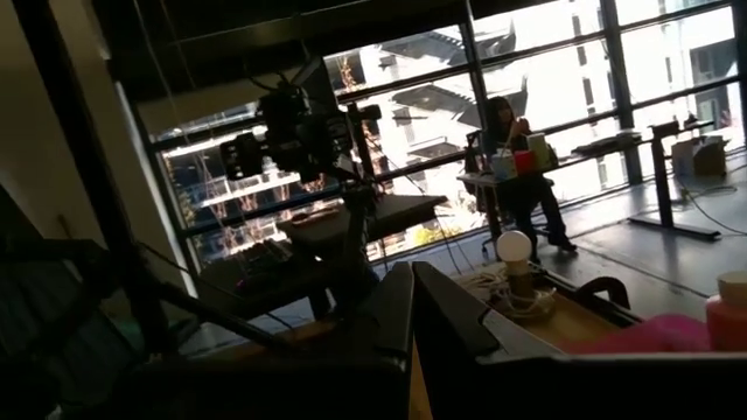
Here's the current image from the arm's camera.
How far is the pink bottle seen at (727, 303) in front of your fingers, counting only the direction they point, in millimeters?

Around 185 millimeters to go.

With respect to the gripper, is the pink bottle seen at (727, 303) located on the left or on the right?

The answer is right.

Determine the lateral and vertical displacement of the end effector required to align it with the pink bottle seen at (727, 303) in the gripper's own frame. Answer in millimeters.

Go 294 millimeters right and 137 millimeters down.

